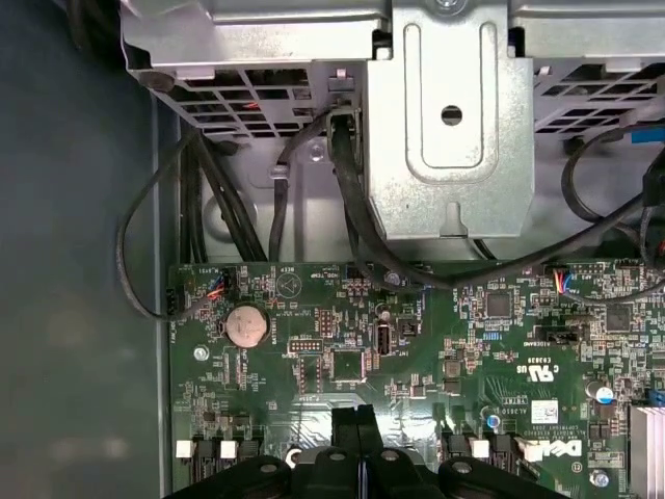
In this image, the depth of the point at [447, 244] is roughly 21 cm.
Of the point at [458, 173] and the point at [114, 180], the one nearer the lens is the point at [458, 173].
Between the point at [496, 224] and the point at [611, 315], the one closer to the camera is the point at [496, 224].
The point at [203, 301] lies at roughly 18 cm from the camera.
Seen from the camera, the point at [264, 466] lies at a depth of 10 cm.
From the point at [611, 315] to the point at [447, 244] it is 9 cm.
